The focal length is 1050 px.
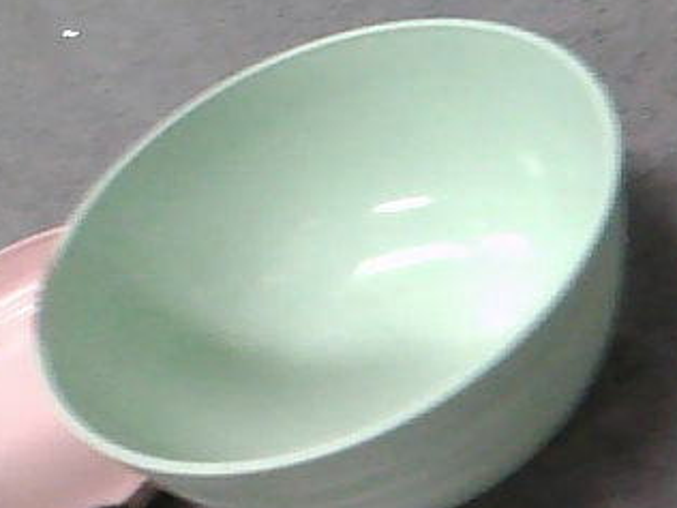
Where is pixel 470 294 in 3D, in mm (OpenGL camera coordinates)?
(50, -16, -400)

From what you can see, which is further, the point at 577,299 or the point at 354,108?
the point at 354,108

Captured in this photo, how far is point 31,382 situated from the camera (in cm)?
48.7

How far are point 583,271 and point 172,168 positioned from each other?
189 millimetres

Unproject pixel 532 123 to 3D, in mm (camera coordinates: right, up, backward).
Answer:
(69, 47, -371)

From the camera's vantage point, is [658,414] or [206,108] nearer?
[658,414]

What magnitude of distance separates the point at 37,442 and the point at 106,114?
0.824 ft

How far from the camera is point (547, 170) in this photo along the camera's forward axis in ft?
1.234

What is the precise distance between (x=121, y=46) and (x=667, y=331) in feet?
1.504

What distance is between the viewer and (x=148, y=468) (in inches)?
11.11

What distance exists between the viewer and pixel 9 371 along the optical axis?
500 mm

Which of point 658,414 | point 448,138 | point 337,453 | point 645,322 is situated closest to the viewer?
point 337,453

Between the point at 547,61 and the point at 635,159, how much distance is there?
0.110 m

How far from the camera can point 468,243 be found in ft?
1.348

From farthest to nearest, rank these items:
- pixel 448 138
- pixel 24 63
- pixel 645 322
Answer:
pixel 24 63
pixel 448 138
pixel 645 322

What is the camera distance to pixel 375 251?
0.426 metres

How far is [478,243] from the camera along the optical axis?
40.8 centimetres

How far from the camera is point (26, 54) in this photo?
755 millimetres

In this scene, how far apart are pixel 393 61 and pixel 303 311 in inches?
4.10

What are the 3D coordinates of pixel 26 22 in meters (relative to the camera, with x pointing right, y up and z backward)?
(-0.220, 0.165, -0.794)

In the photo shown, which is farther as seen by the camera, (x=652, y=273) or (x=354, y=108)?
(x=354, y=108)

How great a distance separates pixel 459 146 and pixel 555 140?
53 millimetres

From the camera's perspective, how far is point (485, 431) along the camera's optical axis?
27.8 centimetres
